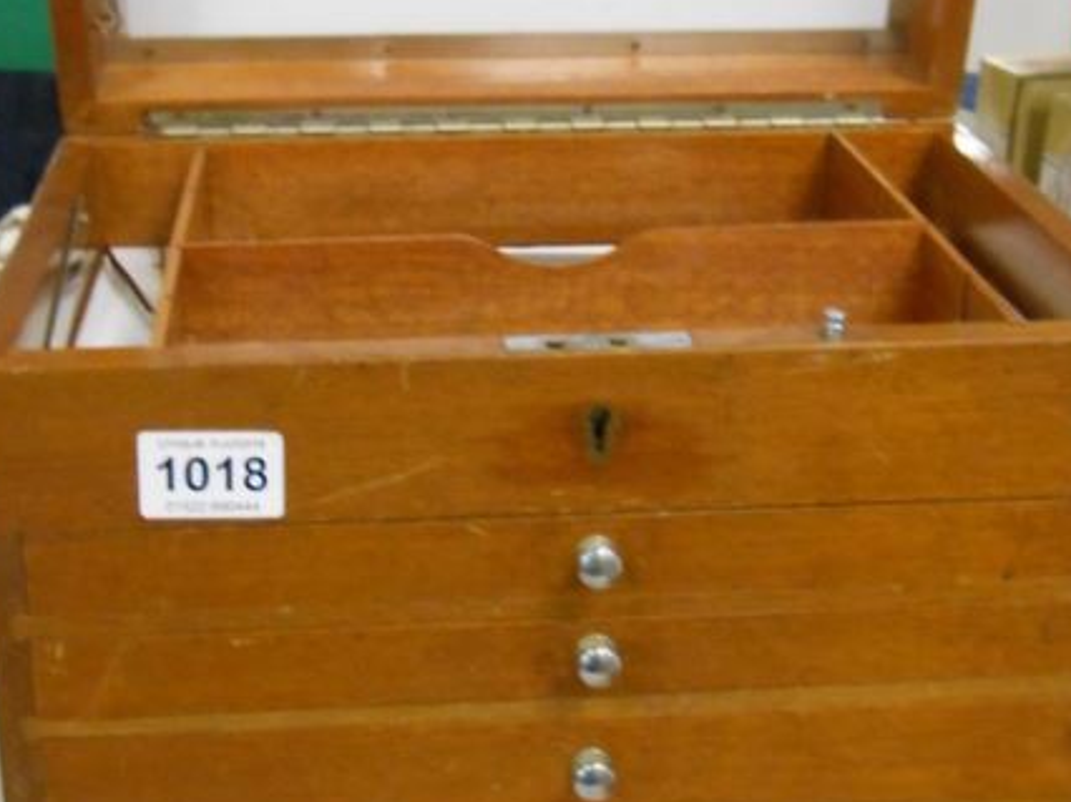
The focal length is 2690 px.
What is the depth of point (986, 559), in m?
0.75
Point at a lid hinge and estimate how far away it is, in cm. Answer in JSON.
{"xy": [511, 121], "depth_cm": 92.0}
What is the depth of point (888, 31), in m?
0.95
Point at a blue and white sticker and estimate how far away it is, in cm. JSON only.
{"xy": [209, 473], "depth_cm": 71.8}
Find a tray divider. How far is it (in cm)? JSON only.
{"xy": [549, 295], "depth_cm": 86.4}
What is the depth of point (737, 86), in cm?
92.7
